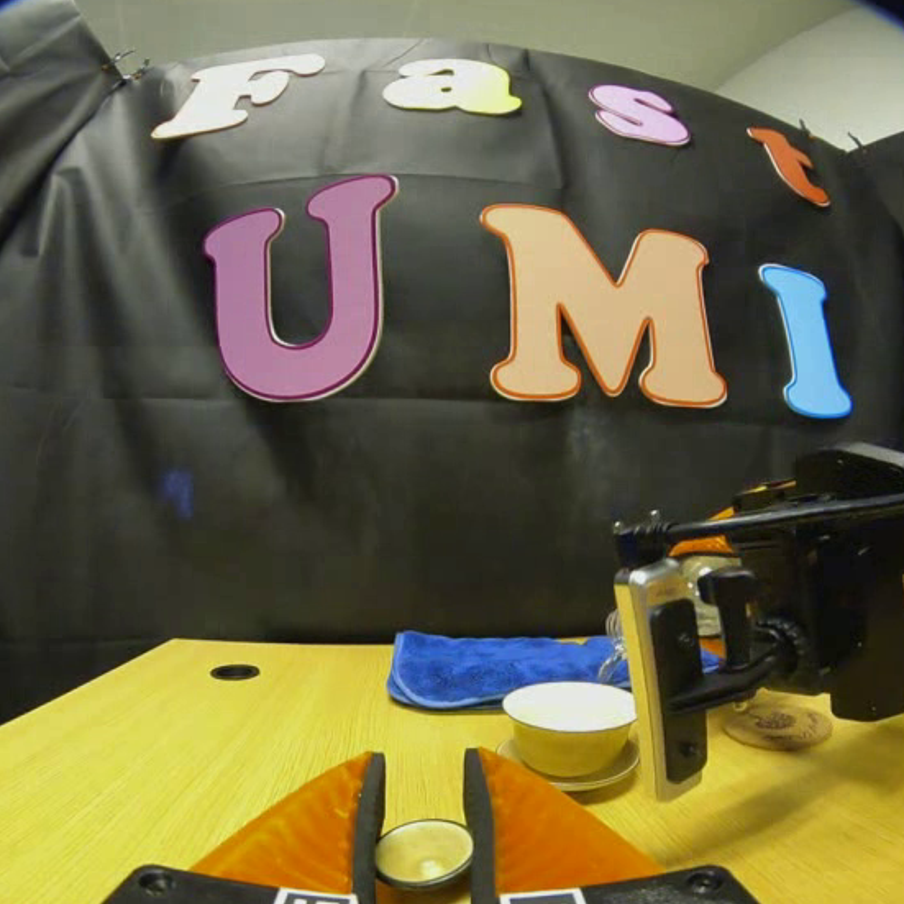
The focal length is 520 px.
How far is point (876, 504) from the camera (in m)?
0.117
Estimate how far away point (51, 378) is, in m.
0.536
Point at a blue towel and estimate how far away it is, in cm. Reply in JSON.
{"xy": [455, 675], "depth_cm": 42.3}
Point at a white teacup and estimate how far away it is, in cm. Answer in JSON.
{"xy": [571, 716], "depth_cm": 27.4}
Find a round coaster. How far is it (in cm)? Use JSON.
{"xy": [776, 727], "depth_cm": 29.8}
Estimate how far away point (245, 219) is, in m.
0.544
